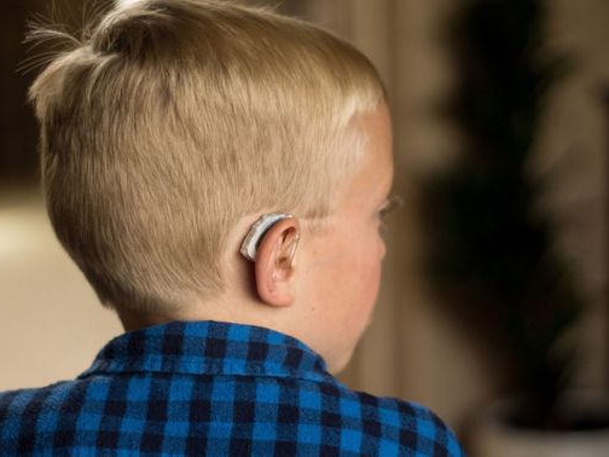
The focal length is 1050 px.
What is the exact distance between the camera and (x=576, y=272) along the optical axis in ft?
8.41

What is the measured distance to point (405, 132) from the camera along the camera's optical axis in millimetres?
2476

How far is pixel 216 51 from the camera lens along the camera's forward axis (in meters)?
0.84

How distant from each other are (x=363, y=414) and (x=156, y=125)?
0.28 metres

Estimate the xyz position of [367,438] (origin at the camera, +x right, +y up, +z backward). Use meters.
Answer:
(0.05, -0.16, -0.79)

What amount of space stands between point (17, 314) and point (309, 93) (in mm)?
3584

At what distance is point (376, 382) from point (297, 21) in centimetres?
186

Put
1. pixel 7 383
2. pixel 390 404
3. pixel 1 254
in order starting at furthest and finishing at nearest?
pixel 1 254 → pixel 7 383 → pixel 390 404

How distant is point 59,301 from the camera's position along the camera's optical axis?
434cm

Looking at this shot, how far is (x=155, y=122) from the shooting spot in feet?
2.76

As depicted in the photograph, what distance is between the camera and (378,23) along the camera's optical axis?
2.48 metres

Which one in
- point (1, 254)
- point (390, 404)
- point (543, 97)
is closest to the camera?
point (390, 404)

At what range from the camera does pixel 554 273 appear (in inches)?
94.6

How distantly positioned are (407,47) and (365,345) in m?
0.75

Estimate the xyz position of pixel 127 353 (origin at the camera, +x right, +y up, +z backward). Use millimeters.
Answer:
(-144, -101, -845)

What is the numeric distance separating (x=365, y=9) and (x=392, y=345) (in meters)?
0.84

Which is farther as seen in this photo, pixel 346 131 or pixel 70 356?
pixel 70 356

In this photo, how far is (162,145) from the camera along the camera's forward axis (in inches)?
33.1

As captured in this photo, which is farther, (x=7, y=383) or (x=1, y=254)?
(x=1, y=254)

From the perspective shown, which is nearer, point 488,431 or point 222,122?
point 222,122

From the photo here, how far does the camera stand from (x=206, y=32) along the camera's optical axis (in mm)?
858

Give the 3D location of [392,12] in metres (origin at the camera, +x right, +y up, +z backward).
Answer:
(0.21, 0.51, -2.48)
